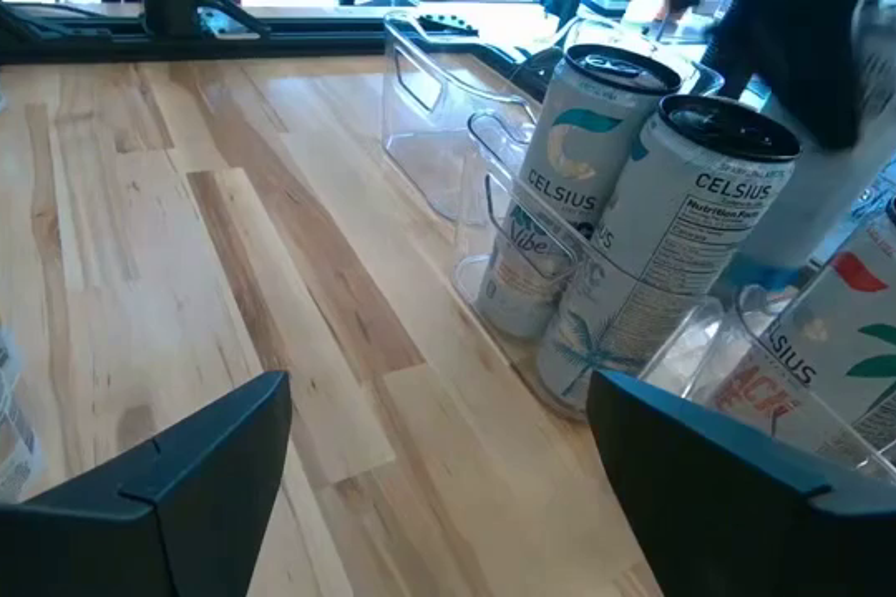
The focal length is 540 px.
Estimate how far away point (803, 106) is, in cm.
21.8
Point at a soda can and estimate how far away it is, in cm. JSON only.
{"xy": [709, 166], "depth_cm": 19.6}
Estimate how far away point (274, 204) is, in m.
0.40
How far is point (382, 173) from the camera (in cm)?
45.7
